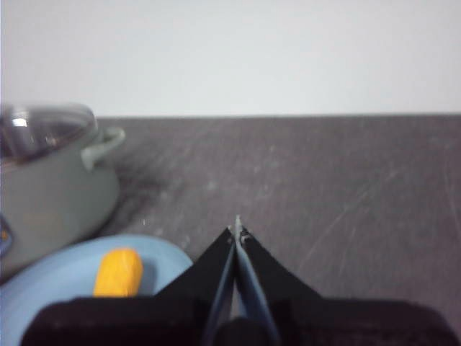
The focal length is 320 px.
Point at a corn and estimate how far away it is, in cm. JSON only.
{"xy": [119, 277], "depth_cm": 29.9}
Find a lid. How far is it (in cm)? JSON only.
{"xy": [34, 131], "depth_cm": 47.4}
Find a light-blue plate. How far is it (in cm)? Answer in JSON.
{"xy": [65, 275], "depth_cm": 34.7}
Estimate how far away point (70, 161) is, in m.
0.35
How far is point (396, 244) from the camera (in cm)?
36.2
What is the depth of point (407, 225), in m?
0.39
